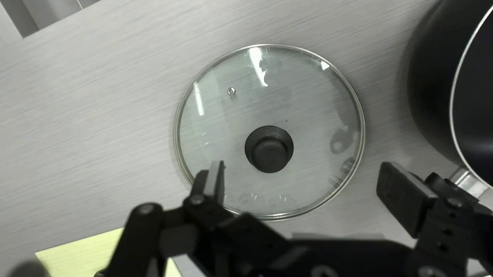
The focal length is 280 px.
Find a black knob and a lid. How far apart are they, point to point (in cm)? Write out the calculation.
Black knob: at (269, 145), depth ≈ 31.6 cm
Lid: at (269, 117), depth ≈ 37.1 cm
Offset across the image ≈ 3.6 cm
Depth offset = 37.1 − 31.6 = 5.5 cm
Total distance = √(offset across the image² + depth offset²) = √(3.6² + 5.5²) = 6.6 cm
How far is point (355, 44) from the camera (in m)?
0.334
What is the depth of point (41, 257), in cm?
48.1
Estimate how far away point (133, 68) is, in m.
0.357
